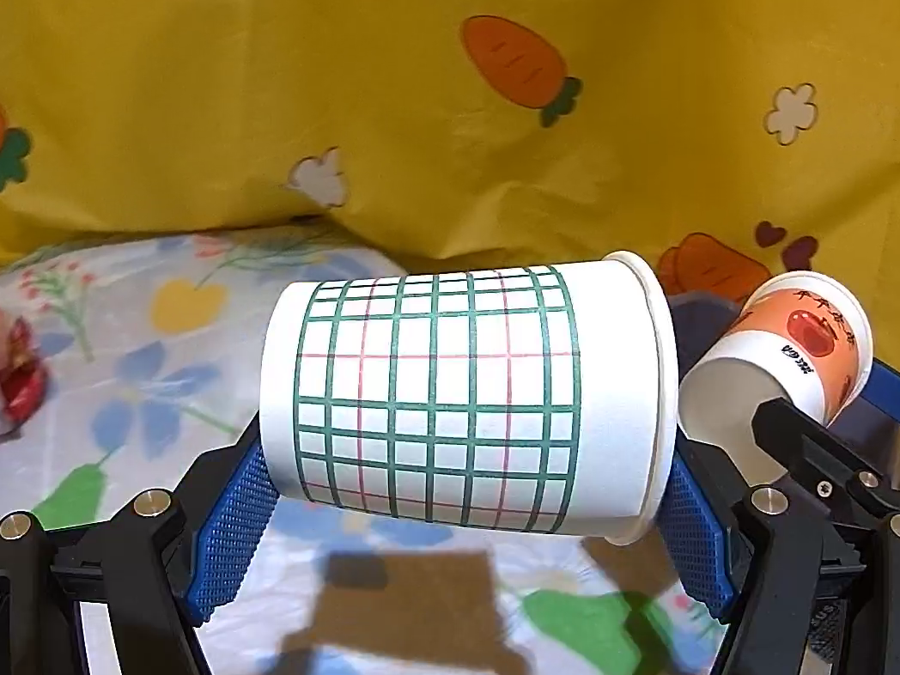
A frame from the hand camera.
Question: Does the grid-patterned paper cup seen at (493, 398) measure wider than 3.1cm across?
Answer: yep

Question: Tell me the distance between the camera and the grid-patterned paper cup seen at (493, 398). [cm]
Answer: 8.9cm

